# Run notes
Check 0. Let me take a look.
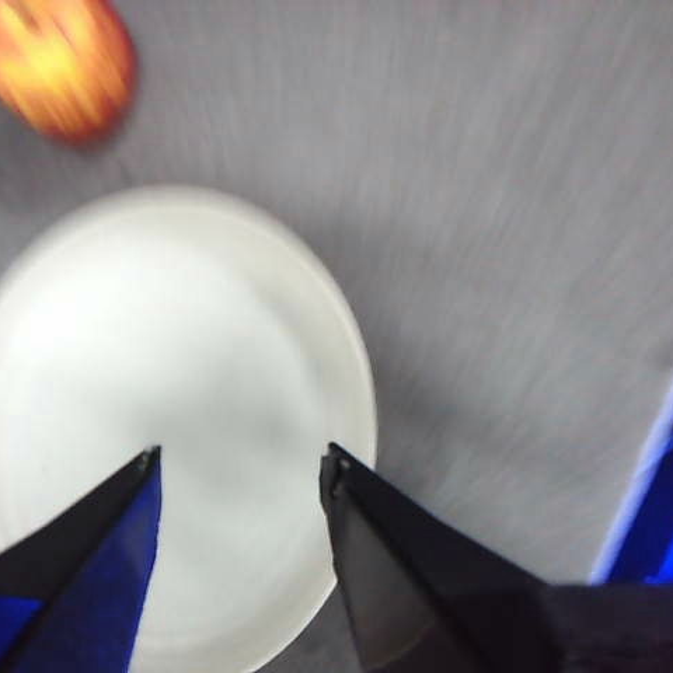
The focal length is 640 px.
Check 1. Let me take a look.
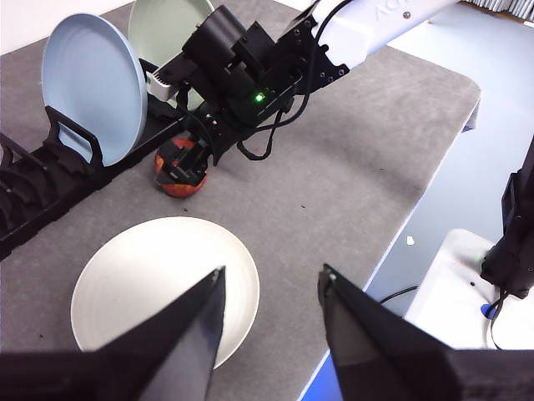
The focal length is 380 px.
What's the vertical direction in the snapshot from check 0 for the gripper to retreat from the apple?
down
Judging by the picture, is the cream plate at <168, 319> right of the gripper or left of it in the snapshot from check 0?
left
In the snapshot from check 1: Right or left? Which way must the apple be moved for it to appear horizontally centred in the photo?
right
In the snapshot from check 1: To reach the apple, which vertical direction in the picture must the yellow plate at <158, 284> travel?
up
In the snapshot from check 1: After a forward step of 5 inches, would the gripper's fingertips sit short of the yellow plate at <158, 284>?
yes
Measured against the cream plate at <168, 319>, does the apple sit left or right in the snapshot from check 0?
left
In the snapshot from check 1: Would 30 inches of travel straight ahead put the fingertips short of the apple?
no
